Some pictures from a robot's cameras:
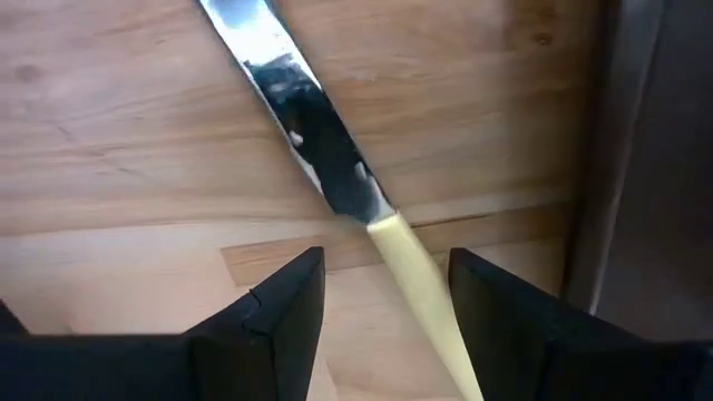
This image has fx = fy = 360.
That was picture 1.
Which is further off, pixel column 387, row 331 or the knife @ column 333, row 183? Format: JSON {"value": "pixel column 387, row 331"}
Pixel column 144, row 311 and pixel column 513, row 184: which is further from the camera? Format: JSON {"value": "pixel column 144, row 311"}
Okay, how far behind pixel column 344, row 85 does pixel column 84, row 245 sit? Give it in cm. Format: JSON {"value_cm": 2.4}
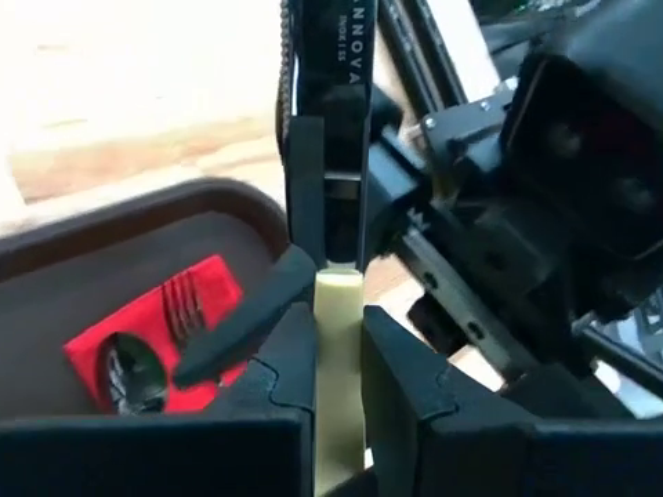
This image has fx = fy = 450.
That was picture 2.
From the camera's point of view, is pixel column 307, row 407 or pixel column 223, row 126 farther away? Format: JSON {"value": "pixel column 223, row 126"}
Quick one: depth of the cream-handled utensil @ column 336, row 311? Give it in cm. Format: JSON {"value_cm": 9.5}
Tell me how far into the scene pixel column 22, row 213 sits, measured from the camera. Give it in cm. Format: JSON {"value_cm": 26.0}
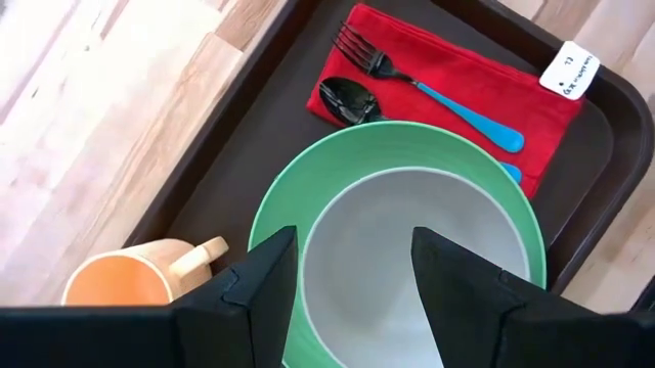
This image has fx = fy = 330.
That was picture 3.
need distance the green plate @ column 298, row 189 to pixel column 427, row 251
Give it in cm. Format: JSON {"value_cm": 21.7}
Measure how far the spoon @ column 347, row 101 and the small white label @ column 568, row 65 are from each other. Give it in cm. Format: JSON {"value_cm": 19.5}
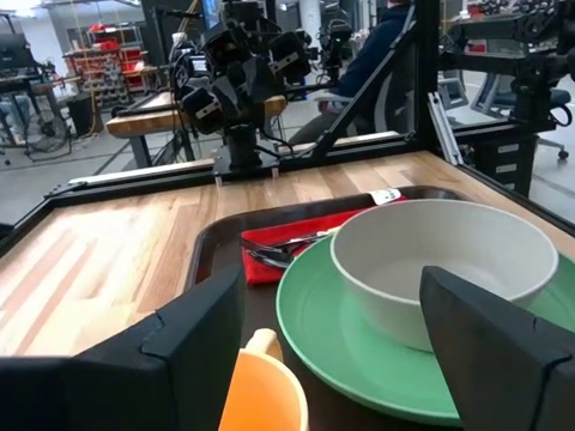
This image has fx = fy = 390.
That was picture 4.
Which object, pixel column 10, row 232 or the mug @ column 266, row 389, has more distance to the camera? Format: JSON {"value": "pixel column 10, row 232"}
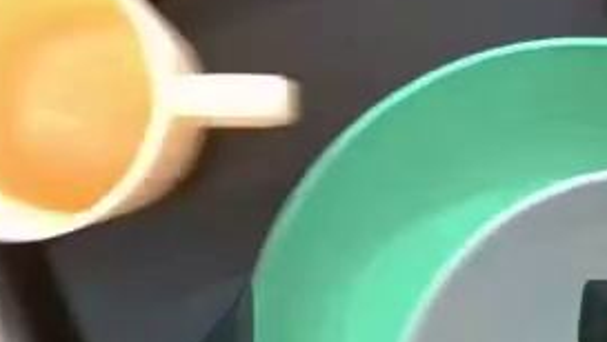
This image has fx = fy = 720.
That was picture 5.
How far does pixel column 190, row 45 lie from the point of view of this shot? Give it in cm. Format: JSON {"value_cm": 29.8}
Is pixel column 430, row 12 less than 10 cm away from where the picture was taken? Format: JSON {"value": false}
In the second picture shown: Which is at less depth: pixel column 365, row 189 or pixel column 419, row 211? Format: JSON {"value": "pixel column 365, row 189"}
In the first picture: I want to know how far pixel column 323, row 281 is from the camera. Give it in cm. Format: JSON {"value_cm": 10.1}
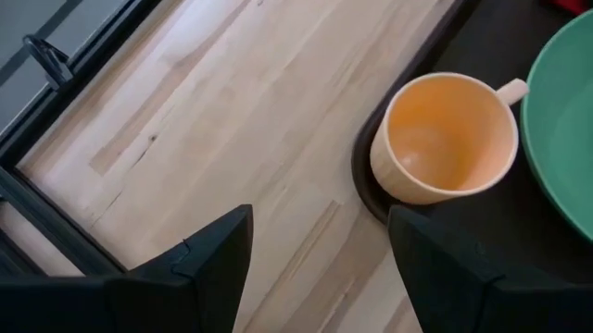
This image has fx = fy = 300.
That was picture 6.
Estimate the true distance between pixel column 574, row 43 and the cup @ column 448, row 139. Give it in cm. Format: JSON {"value_cm": 14.5}
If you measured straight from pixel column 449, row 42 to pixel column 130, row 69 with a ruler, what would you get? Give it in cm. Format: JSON {"value_cm": 35.2}
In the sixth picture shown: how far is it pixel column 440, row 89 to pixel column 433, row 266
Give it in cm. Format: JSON {"value_cm": 17.6}
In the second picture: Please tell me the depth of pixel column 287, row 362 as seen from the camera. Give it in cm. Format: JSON {"value_cm": 7.5}
